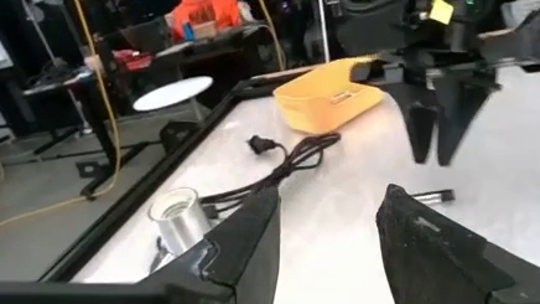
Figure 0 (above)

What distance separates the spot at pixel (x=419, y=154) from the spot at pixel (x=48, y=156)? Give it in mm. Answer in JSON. {"value_mm": 4582}
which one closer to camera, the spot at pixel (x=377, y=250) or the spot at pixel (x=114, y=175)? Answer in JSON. {"value": "spot at pixel (x=377, y=250)"}
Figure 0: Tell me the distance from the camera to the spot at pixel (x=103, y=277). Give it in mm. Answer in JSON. {"value_mm": 404}
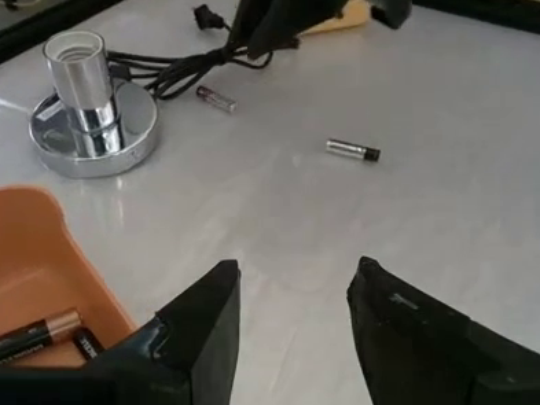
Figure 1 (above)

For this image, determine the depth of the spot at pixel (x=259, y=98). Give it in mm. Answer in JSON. {"value_mm": 415}
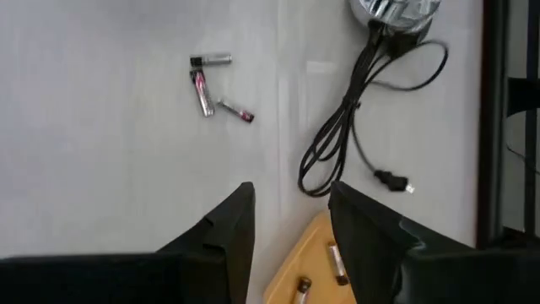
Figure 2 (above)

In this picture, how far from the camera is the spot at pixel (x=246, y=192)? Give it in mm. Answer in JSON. {"value_mm": 92}
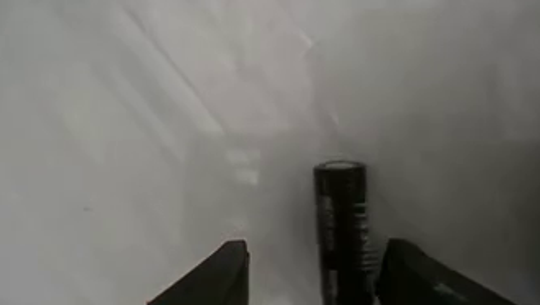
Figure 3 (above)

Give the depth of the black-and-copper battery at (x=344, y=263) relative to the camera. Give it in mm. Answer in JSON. {"value_mm": 101}
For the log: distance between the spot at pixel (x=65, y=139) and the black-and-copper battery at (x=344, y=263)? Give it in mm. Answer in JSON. {"value_mm": 66}
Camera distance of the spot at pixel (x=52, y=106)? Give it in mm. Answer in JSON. {"value_mm": 116}
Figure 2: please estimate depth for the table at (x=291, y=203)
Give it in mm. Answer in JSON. {"value_mm": 315}
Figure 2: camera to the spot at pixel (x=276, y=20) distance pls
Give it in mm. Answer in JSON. {"value_mm": 308}
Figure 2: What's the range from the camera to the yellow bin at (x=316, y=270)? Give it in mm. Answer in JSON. {"value_mm": 312}
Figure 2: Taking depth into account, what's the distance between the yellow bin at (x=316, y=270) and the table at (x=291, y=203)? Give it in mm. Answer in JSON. {"value_mm": 82}
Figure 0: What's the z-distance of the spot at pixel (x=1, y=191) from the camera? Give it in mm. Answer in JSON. {"value_mm": 3868}
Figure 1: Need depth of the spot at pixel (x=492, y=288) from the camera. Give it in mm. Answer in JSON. {"value_mm": 286}
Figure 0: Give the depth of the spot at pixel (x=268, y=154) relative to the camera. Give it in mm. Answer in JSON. {"value_mm": 545}
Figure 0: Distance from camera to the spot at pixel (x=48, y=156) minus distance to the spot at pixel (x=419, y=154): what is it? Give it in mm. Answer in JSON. {"value_mm": 3871}
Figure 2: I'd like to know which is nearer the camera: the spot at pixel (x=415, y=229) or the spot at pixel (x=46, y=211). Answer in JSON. {"value": "spot at pixel (x=415, y=229)"}
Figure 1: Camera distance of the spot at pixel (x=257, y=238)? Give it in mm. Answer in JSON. {"value_mm": 295}
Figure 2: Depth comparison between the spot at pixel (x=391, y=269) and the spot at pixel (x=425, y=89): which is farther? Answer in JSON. {"value": "spot at pixel (x=425, y=89)"}
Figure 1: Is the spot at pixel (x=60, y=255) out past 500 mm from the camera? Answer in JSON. {"value": false}
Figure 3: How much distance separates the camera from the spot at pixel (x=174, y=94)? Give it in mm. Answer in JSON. {"value_mm": 110}
